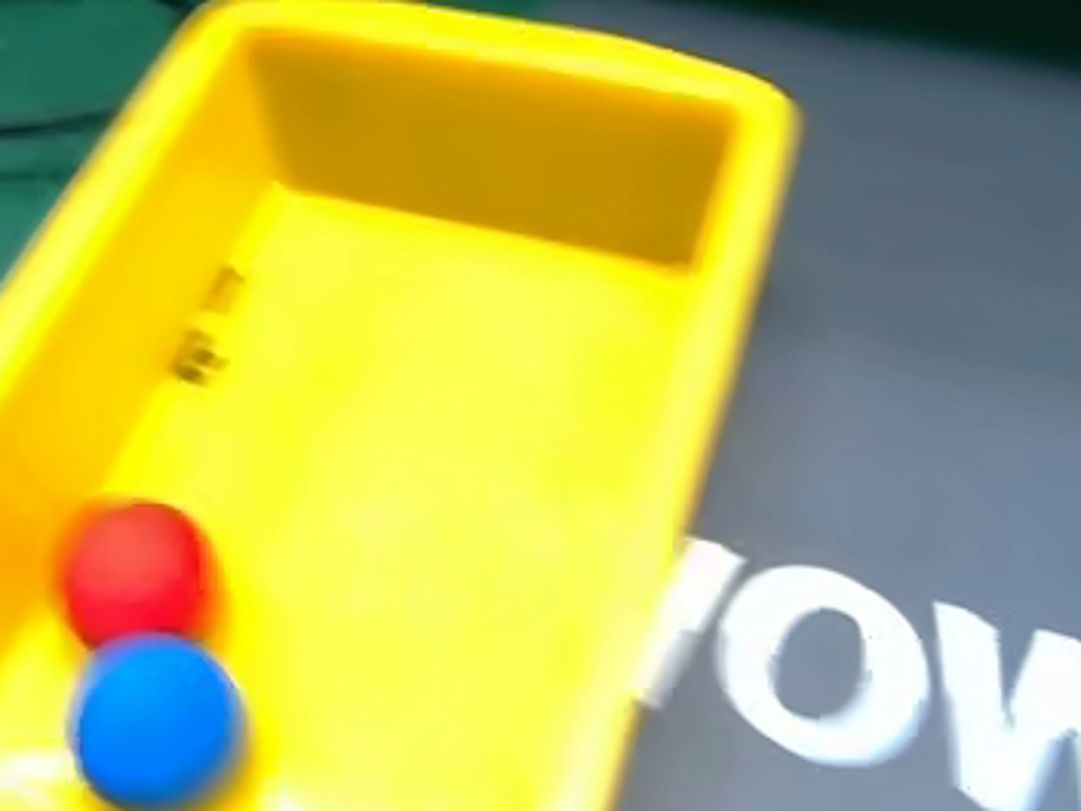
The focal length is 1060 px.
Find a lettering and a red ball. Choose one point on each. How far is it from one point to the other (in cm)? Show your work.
Lettering: at (968, 708), depth ≈ 22.8 cm
Red ball: at (139, 569), depth ≈ 22.4 cm
Gap in the image plane ≈ 17.8 cm
Depth gap = 22.8 - 22.4 = 0.4 cm
Distance = √(gap in the image plane² + depth gap²) = √(17.8² + 0.4²) = 17.8 cm
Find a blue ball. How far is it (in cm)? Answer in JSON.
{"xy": [158, 720], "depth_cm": 20.6}
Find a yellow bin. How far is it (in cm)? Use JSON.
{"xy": [413, 44], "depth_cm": 25.4}
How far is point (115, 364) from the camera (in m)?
0.250
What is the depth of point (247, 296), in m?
0.285
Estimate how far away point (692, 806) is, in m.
0.221
